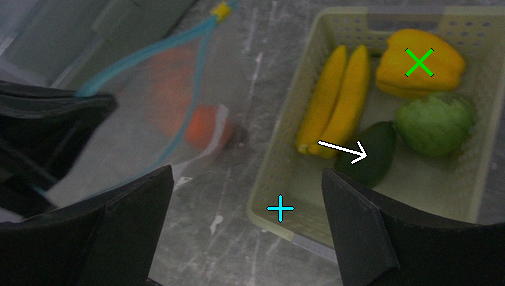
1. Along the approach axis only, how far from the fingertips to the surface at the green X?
approximately 17.5 cm
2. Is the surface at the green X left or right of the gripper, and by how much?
right: 19.0 cm
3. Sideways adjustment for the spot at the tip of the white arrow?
right: 13.0 cm
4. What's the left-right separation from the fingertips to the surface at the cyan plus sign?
right: 3.9 cm
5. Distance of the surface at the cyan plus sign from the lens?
approximately 37.3 cm
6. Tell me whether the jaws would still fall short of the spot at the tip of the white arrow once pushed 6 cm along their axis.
yes
